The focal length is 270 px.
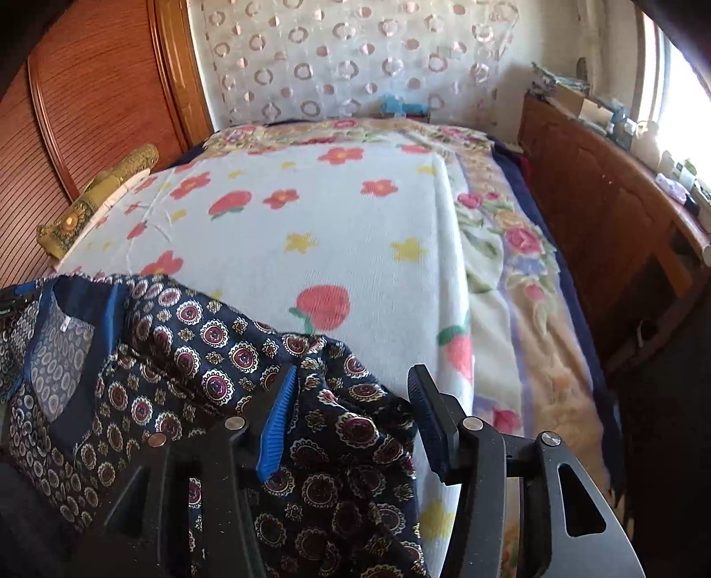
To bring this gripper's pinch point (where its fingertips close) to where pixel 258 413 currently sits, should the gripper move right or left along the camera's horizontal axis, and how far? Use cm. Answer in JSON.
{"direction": "left", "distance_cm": 3.2}

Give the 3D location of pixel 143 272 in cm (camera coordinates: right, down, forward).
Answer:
(-22.0, -3.6, 23.1)

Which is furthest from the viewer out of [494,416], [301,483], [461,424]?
[494,416]

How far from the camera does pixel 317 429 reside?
0.11 metres

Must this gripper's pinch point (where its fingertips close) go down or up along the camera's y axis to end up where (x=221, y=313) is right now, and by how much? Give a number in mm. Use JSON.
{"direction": "up", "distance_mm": 32}

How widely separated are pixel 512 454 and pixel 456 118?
209.6 centimetres

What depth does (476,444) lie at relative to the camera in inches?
2.65

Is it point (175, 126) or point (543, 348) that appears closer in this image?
point (543, 348)

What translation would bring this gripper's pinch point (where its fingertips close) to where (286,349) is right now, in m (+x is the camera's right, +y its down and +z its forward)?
(-0.038, -0.013, 0.019)

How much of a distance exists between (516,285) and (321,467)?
589mm

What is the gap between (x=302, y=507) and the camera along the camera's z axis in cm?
10.3

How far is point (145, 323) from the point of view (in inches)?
5.80

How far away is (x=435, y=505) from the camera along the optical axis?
98 mm

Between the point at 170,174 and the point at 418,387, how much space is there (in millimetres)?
553

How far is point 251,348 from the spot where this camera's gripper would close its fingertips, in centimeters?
6.5

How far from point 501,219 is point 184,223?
74.6 cm

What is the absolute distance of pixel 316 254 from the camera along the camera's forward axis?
20.6 cm

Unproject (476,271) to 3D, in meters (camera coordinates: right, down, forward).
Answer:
(0.275, -0.078, 0.584)

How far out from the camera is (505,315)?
50.8 centimetres

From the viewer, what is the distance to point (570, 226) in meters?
1.02

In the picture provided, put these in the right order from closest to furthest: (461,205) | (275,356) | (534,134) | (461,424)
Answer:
(461,424) → (275,356) → (461,205) → (534,134)

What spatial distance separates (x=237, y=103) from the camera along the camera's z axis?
1634 millimetres

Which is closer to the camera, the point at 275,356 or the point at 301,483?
the point at 301,483

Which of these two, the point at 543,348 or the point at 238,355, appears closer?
the point at 238,355

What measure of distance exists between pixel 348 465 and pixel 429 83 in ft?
6.79

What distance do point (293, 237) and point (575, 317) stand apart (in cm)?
59.6

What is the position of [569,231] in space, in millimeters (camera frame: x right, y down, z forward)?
(1056, -369, 1037)
